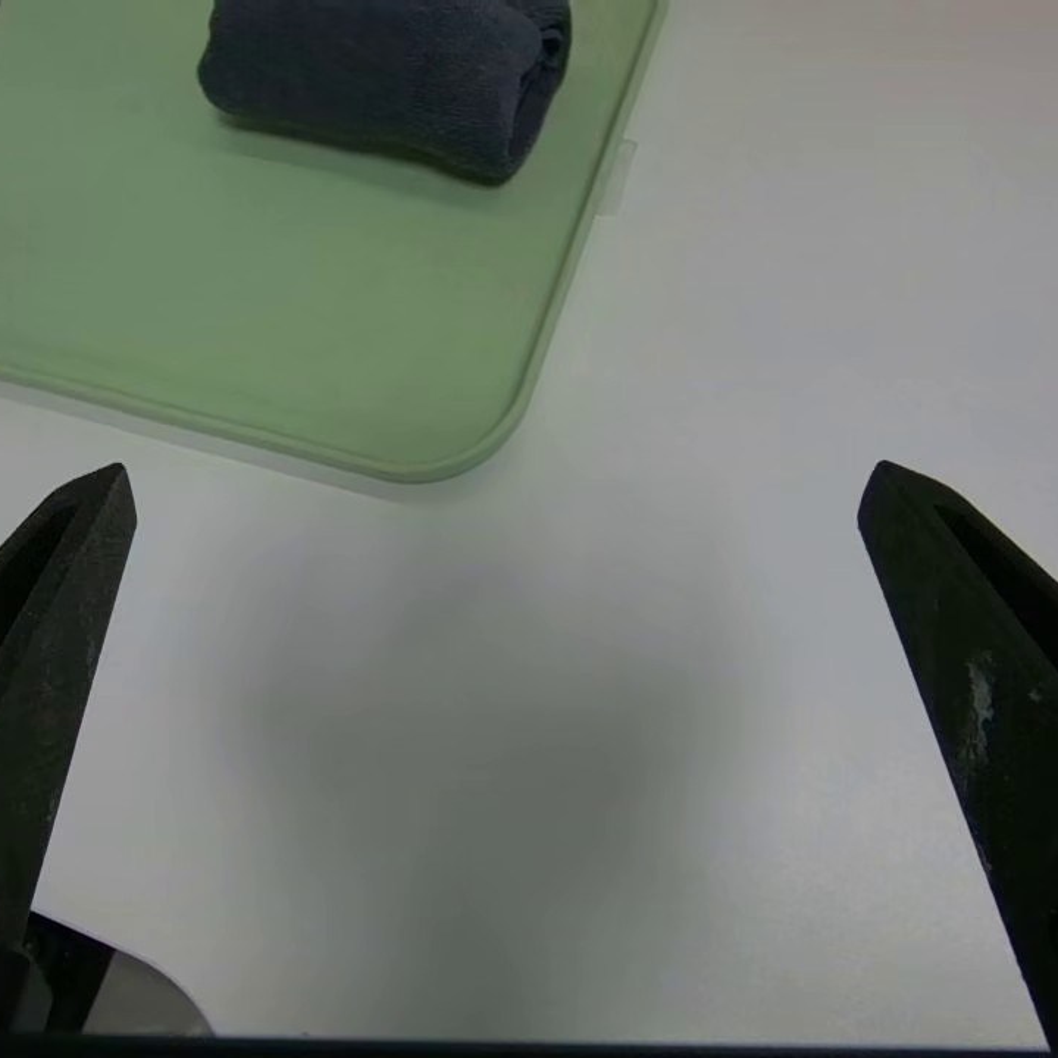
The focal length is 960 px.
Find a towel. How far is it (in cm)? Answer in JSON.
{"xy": [407, 75], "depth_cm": 28.6}
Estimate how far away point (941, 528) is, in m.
0.101
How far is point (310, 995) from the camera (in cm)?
23.6
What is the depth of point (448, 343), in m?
0.296
